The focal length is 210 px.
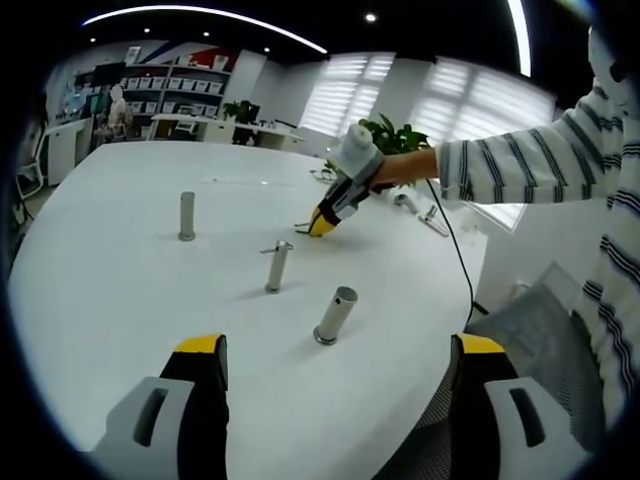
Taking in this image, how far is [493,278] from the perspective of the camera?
67.58 inches

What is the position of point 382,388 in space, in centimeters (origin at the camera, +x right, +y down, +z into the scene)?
(5.8, 14.5, 16.6)

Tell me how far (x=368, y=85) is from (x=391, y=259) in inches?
132.66

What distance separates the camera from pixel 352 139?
10.46 inches

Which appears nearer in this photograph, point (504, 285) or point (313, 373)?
point (313, 373)

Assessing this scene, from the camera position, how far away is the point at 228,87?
142.81 inches

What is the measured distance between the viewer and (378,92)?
253.6 centimetres

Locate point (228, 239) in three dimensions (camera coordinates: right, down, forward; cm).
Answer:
(-13.6, -0.1, 29.8)

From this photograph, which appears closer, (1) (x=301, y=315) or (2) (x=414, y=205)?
(1) (x=301, y=315)

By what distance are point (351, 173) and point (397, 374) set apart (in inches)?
10.58

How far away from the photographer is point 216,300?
200 mm

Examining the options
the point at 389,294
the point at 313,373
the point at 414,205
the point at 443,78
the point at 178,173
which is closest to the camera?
the point at 313,373

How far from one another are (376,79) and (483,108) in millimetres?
1699

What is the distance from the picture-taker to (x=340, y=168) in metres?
0.31

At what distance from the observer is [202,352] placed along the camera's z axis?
0.08 metres

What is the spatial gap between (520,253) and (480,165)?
87.07 inches

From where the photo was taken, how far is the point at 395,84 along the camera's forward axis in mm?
2293
